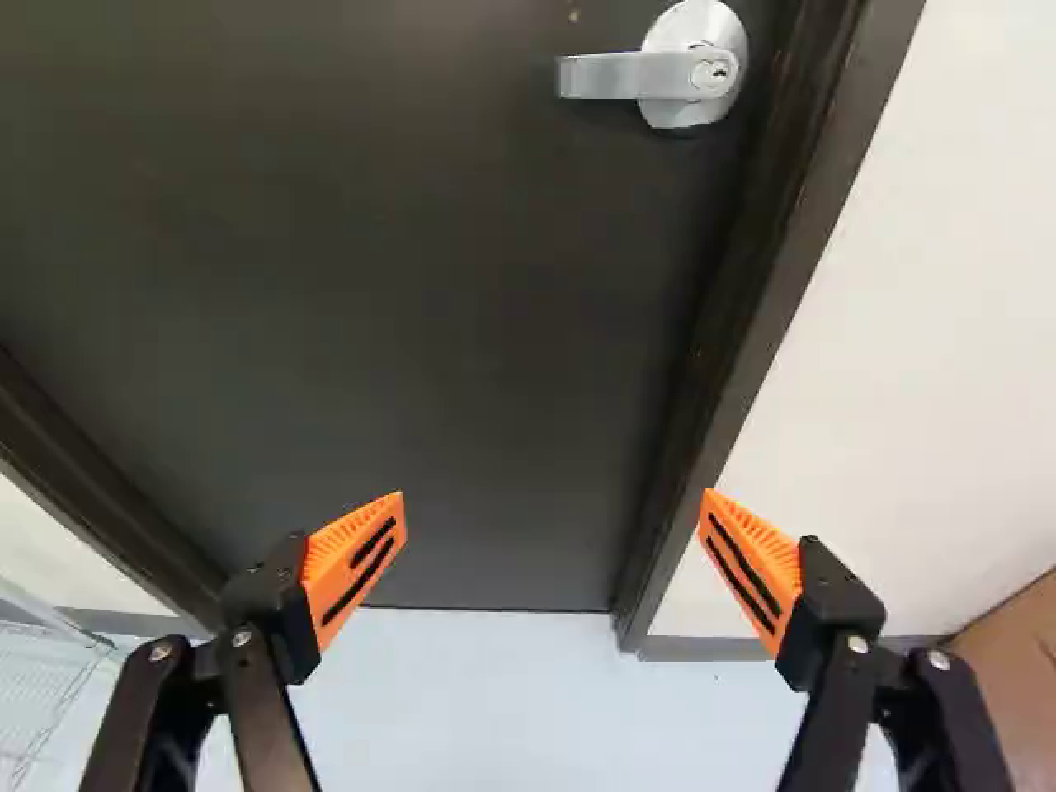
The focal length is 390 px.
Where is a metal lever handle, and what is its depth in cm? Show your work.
Position in the image: (702, 73)
Edges: (557, 84), (738, 69)
Size in pixels = √((738 − 557)² + (84 − 69)²) = 182 px
Physical size ≈ 12.9 cm
Depth = focal length × physical size / size in pixels = 390 × 12.9 / 182 = 27.6 cm
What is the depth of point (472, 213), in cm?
37.8
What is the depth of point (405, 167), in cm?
35.7
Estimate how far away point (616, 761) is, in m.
0.735
